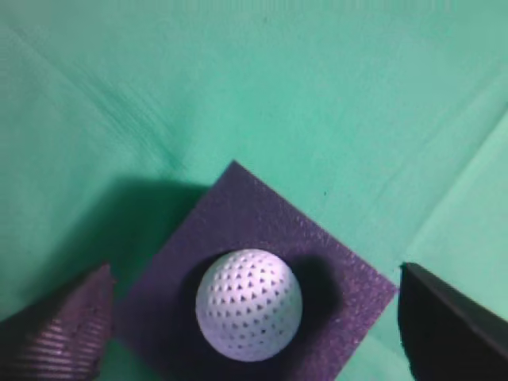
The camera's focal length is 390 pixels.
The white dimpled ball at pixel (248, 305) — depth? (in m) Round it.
0.14
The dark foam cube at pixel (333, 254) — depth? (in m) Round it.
0.16
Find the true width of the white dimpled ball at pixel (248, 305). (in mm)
40
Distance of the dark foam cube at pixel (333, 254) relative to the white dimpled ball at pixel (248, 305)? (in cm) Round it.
4
